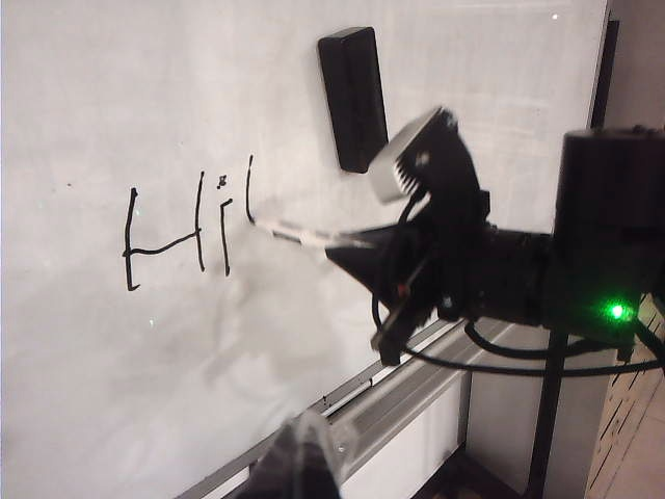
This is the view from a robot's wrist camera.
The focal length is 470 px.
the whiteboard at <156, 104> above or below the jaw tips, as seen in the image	above
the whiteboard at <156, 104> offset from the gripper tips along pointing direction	260mm
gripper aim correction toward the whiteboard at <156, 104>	117mm to the left, 11mm up
